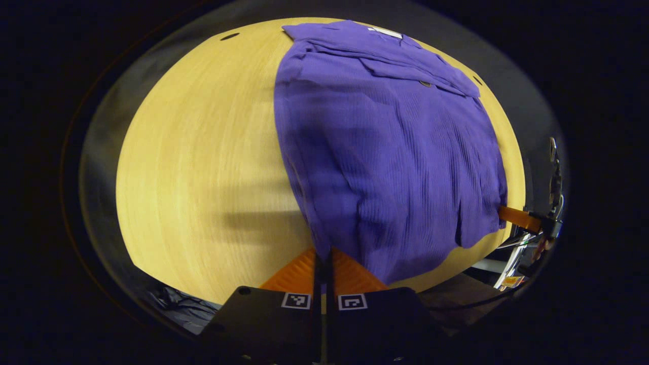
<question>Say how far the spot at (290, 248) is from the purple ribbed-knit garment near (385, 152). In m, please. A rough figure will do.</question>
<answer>0.14</answer>
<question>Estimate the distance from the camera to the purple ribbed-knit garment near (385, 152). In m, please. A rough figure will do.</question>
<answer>0.15</answer>
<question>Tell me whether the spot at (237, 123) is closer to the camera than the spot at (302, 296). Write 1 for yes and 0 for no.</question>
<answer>0</answer>
